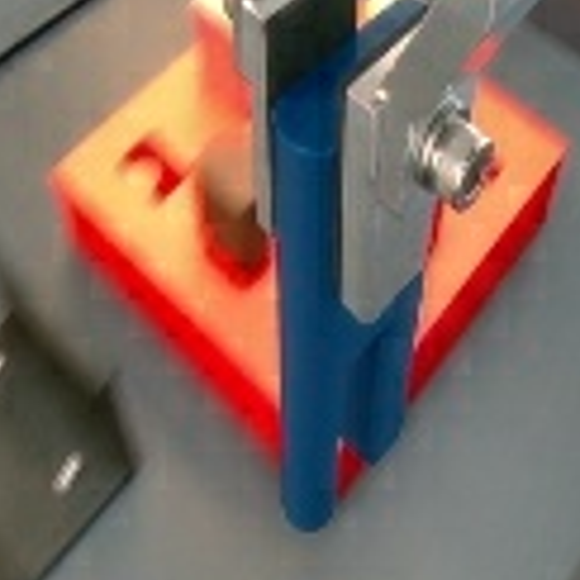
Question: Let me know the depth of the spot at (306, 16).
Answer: Depth: 136 millimetres.

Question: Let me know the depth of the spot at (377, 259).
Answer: Depth: 134 millimetres.

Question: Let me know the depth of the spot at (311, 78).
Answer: Depth: 140 millimetres.

